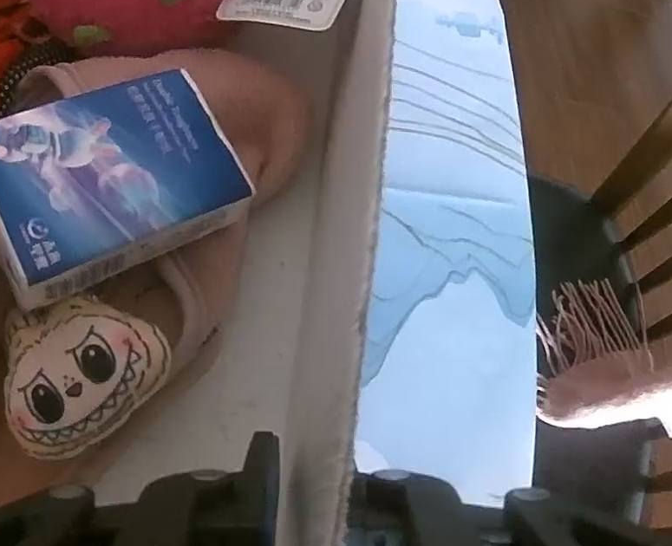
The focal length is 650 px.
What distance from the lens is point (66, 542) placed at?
0.068m

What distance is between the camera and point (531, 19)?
143.2 centimetres

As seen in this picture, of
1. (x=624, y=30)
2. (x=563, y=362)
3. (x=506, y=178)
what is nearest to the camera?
(x=506, y=178)

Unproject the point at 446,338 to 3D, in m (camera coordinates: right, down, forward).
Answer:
(0.041, 0.024, 0.238)

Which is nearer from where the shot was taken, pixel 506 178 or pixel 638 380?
pixel 506 178

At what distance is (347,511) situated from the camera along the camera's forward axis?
9.1 cm

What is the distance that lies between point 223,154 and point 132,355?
0.066 meters

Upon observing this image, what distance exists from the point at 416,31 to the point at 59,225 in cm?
21.5

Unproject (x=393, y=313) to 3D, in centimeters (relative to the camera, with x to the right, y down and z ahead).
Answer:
(2.1, 1.5, 23.8)

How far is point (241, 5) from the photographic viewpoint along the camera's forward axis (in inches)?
8.39

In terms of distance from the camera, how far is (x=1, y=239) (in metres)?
0.155

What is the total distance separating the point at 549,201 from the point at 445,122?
42.1cm

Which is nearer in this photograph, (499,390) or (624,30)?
(499,390)

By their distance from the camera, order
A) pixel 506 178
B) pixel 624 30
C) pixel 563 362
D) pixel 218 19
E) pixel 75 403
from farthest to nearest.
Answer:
pixel 624 30, pixel 563 362, pixel 506 178, pixel 218 19, pixel 75 403

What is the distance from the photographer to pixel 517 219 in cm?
26.6

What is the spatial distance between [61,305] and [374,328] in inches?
4.41

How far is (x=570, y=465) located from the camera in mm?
548

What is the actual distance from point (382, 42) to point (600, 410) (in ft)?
1.479

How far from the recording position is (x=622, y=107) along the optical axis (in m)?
1.349

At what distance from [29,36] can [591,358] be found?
1.735 ft

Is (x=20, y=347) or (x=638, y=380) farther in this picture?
(x=638, y=380)

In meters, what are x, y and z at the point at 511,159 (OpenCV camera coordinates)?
(0.079, -0.051, 0.280)

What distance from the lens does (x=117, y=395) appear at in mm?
170
